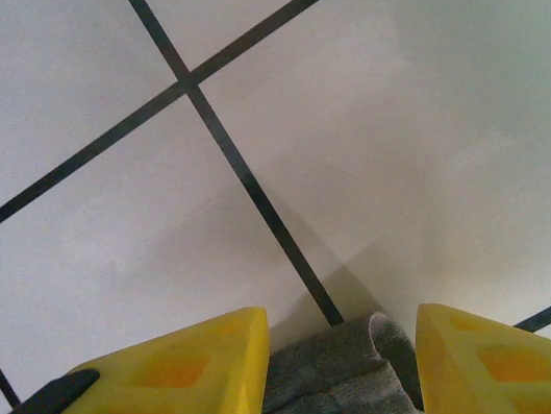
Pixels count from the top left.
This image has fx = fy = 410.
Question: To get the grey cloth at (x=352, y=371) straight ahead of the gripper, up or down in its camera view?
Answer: down

